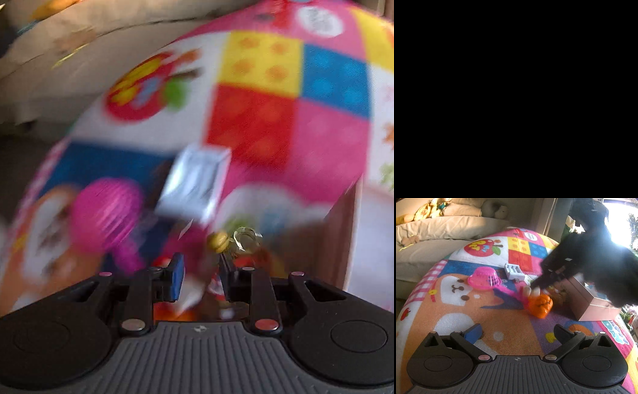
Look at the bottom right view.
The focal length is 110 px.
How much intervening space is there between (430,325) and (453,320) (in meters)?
0.04

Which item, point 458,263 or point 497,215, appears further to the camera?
point 497,215

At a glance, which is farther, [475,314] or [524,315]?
[524,315]

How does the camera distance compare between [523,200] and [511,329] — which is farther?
[523,200]

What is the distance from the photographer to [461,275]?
0.26 meters

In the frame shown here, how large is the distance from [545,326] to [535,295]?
6.1cm

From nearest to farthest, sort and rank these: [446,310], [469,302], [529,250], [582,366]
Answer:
1. [582,366]
2. [446,310]
3. [469,302]
4. [529,250]

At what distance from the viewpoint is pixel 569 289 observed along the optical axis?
0.28 m

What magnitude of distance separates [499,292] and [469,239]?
103.3 centimetres

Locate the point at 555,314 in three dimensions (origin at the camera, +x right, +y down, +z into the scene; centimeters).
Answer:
(8.2, 3.7, 23.3)

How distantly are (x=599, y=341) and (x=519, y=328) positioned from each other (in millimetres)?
126

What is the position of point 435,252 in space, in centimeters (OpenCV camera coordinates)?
(-56.3, -30.9, 57.7)

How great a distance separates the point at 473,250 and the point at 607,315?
463mm

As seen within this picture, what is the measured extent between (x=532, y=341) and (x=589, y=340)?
0.10m

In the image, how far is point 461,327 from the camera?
144 millimetres

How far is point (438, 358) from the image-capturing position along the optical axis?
49 millimetres

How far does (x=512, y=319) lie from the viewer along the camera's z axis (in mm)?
191

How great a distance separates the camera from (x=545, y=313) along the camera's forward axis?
201mm

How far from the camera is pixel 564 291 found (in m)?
0.29

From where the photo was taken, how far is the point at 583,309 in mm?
217

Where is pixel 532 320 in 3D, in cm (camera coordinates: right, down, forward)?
(2.7, 4.2, 20.1)

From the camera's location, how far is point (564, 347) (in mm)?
69

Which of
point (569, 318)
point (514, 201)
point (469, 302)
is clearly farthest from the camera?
point (514, 201)
